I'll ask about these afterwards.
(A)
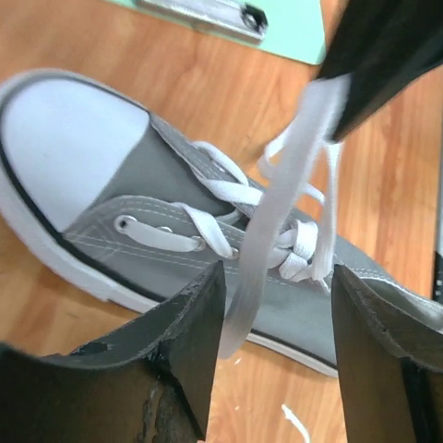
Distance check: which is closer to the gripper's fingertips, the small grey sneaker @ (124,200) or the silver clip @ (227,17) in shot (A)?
The small grey sneaker
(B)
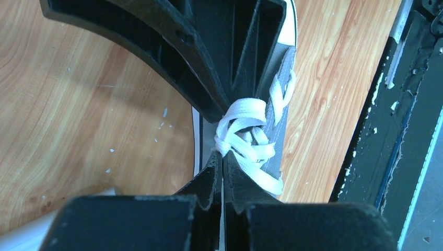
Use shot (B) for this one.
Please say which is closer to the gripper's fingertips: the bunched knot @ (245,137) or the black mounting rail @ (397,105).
The bunched knot
